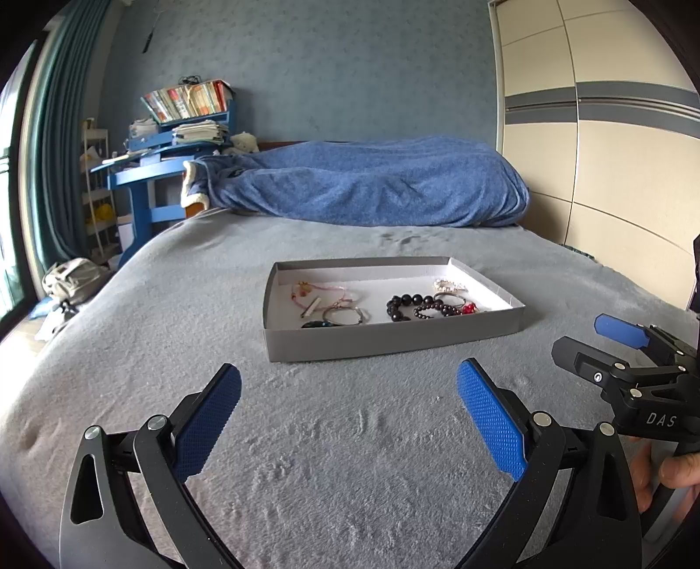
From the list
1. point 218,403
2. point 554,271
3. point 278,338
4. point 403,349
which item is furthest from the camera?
point 554,271

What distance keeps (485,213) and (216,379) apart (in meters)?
1.02

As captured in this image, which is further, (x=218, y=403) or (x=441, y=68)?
(x=441, y=68)

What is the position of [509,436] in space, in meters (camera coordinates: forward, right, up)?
(0.062, 0.049, -0.045)

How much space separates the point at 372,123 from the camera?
152.8 cm

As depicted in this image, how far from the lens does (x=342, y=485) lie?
130mm

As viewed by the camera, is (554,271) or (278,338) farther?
(554,271)

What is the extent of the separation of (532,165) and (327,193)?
4.842 feet

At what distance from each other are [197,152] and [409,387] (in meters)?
1.37

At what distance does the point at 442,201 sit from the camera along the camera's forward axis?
0.92 metres

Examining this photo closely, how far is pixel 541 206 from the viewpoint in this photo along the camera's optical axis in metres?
1.35

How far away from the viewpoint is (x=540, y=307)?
0.35 metres

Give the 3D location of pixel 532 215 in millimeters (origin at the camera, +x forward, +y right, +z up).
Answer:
(1452, 1218, 490)

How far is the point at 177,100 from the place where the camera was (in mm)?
1069

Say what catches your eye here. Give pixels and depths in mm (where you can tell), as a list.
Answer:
- wardrobe (613, 175)
- shallow grey tray (394, 339): 243 mm
- blue blanket (372, 188): 915 mm

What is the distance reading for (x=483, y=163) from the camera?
91.6cm

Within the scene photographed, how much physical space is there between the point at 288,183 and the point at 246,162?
0.34 meters

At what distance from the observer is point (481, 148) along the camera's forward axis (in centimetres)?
100.4
